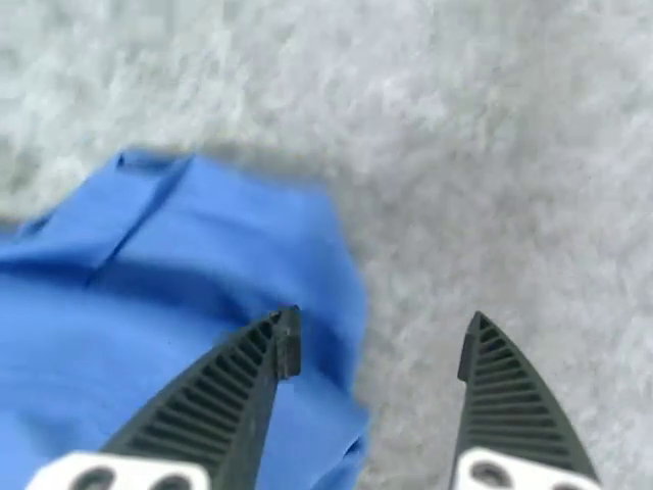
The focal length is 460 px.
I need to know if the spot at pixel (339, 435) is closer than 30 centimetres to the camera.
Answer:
yes
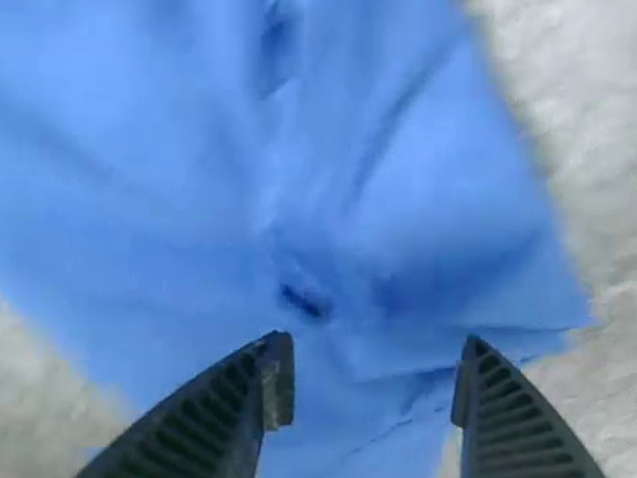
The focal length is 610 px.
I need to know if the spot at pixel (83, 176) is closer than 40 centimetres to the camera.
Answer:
yes
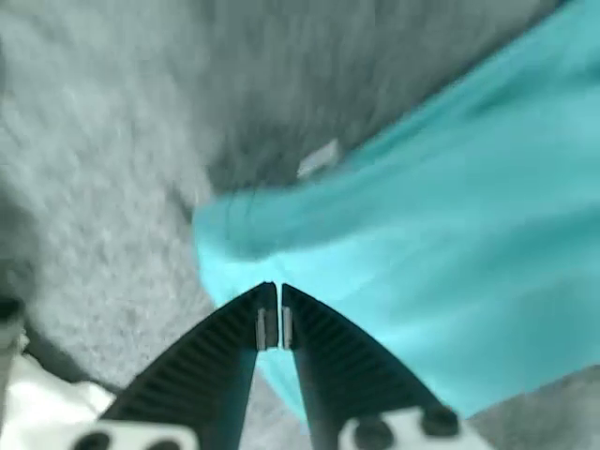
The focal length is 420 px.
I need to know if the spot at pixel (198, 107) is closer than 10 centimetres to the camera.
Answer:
no
